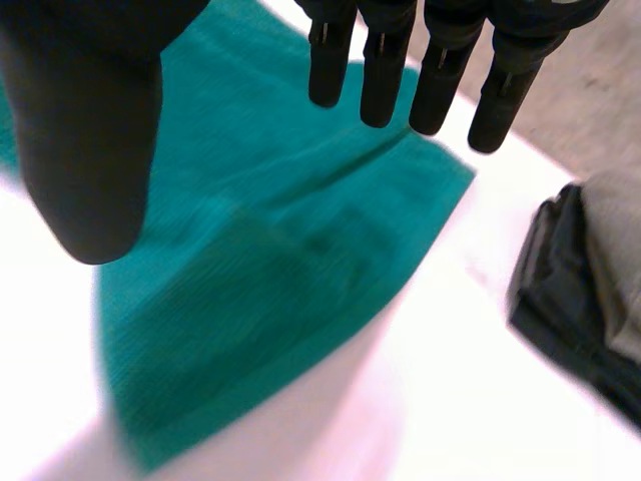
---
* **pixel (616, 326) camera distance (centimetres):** 22.9
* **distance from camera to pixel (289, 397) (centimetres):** 18.7
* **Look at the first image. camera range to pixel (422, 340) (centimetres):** 24.0
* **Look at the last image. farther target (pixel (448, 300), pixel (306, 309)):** pixel (448, 300)
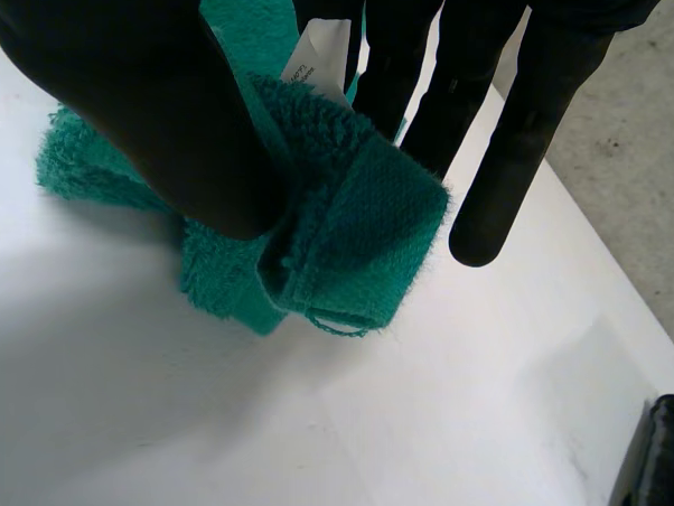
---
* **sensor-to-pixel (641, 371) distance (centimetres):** 41.6
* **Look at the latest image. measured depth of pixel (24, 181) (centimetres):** 15.2
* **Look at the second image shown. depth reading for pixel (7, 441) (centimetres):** 11.6
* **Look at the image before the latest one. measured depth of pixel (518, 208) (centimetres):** 41.7
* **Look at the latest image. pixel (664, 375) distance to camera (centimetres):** 45.9
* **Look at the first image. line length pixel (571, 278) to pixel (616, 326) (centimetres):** 3.9
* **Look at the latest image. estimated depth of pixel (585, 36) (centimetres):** 10.9
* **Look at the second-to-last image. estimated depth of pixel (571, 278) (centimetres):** 25.7
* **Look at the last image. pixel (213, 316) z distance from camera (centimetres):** 16.9
